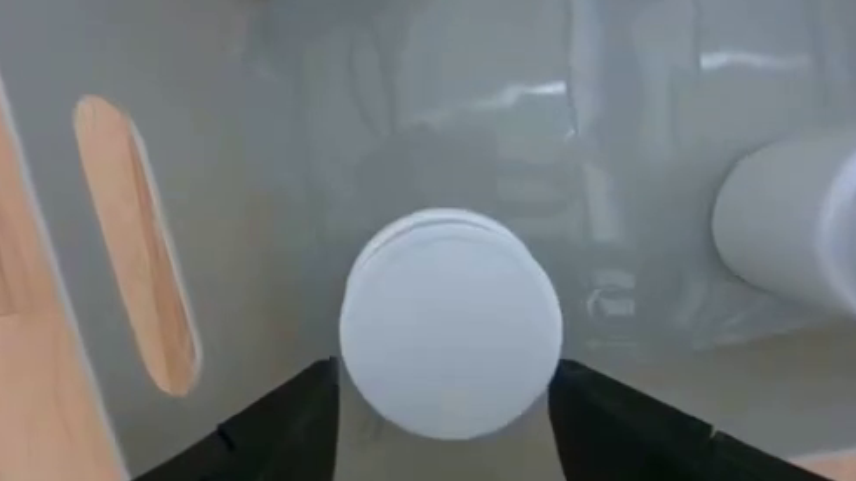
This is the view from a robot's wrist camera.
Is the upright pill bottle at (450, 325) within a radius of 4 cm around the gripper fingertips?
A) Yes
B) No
A
